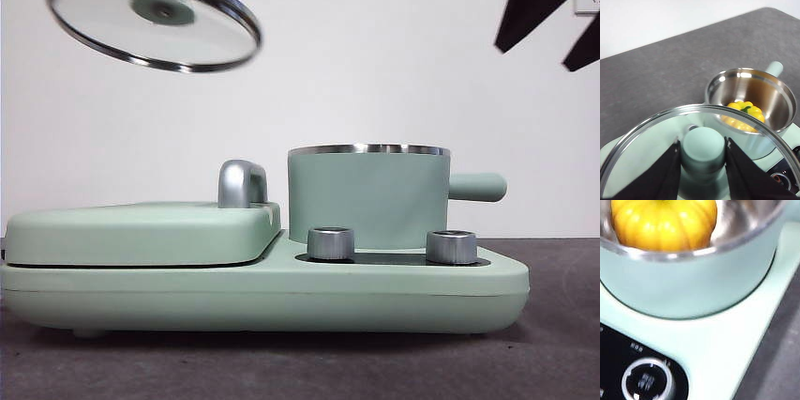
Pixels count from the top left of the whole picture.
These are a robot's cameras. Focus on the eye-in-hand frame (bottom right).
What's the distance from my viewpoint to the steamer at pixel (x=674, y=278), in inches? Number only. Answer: 9.1
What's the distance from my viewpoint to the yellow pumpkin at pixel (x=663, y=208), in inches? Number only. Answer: 10.5
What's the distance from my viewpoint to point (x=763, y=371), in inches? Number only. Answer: 12.7
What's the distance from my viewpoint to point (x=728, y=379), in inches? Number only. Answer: 10.5
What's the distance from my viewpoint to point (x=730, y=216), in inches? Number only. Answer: 11.9
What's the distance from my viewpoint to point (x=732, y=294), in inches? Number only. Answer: 10.7
